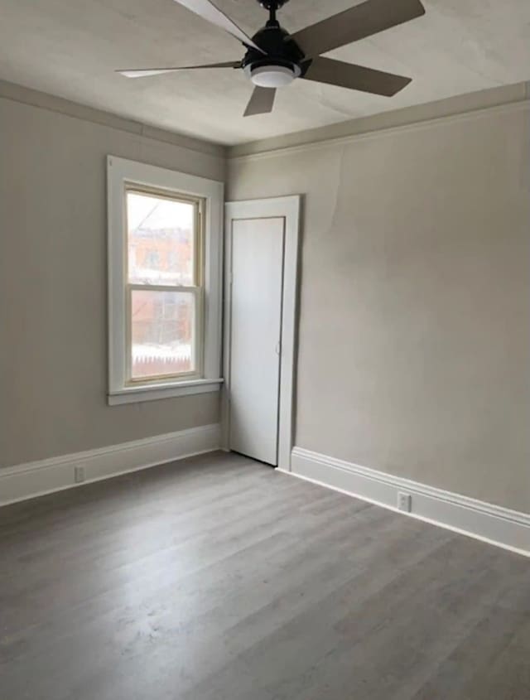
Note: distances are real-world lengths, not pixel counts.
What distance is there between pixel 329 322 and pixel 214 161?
5.84ft

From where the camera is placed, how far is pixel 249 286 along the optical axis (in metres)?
4.45

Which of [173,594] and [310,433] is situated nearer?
[173,594]

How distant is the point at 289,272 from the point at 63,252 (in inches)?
64.5

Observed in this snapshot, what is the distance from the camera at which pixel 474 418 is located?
3184 mm

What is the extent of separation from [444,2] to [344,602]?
261cm

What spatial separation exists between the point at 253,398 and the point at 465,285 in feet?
6.60

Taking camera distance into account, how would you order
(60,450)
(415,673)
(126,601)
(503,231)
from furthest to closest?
1. (60,450)
2. (503,231)
3. (126,601)
4. (415,673)

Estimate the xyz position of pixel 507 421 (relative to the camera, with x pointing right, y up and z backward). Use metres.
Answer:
(1.39, -0.41, -3.05)

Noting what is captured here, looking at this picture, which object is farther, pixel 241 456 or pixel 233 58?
pixel 241 456

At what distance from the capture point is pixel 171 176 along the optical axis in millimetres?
4164

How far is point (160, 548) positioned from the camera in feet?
9.65

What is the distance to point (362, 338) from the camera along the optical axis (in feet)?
12.2

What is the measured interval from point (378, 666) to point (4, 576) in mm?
1809

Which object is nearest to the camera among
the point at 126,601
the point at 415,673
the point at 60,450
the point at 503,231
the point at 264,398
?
the point at 415,673

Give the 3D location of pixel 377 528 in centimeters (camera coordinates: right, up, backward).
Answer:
(69, -110, -327)

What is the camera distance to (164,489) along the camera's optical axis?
380 cm

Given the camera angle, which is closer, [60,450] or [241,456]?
[60,450]

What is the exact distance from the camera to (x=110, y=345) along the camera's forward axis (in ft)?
12.8

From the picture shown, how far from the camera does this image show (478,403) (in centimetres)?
316

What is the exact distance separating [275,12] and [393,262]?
1.84m

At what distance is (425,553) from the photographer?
117 inches

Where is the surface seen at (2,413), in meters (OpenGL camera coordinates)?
(-1.67, -0.41, -3.38)
